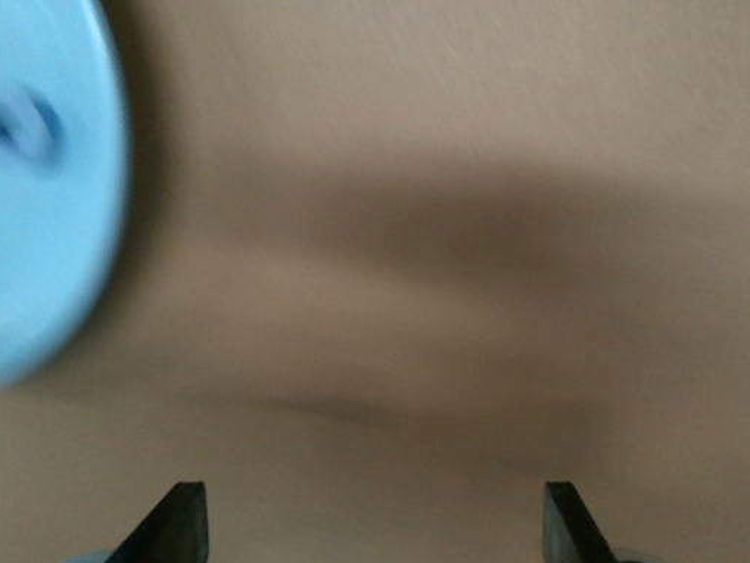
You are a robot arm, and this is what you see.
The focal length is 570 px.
**Robot, how far are your fingertips from the blue plate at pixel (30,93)? (in centimeters)**
~16.4 centimetres

